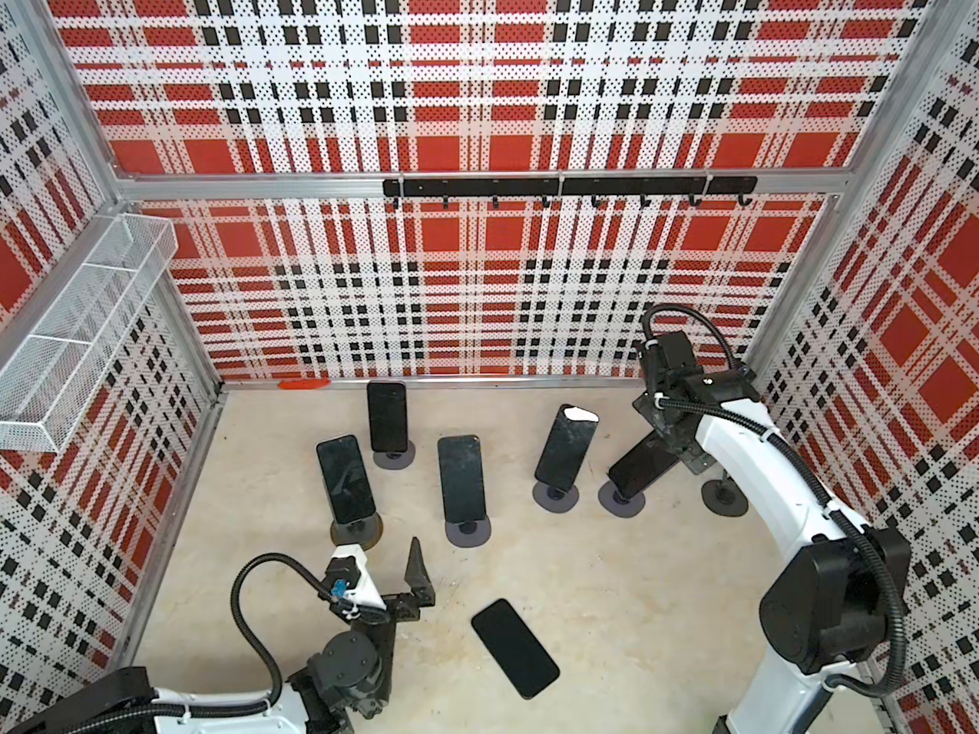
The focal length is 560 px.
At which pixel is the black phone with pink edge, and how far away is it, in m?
(569, 440), 0.970 m
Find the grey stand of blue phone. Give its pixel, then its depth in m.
(613, 502), 1.034 m
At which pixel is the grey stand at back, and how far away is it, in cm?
(392, 459), 110.5 cm
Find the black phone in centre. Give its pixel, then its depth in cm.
(462, 484), 93.8 cm
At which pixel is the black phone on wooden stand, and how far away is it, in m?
(343, 464), 0.918 m
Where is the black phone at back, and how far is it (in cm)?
(388, 402), 101.1 cm
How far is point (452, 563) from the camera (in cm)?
97.1
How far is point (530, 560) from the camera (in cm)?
97.3
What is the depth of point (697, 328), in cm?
117.8
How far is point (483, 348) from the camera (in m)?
1.246
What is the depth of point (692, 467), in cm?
79.6
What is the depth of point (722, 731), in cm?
67.6
